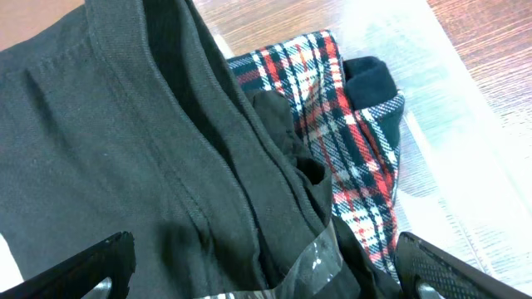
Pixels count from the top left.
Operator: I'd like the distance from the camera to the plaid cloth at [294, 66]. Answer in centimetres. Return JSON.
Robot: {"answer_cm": 16.2}
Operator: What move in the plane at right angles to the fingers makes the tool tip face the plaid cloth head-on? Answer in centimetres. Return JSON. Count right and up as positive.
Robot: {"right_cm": 1.7, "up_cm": 4.6}
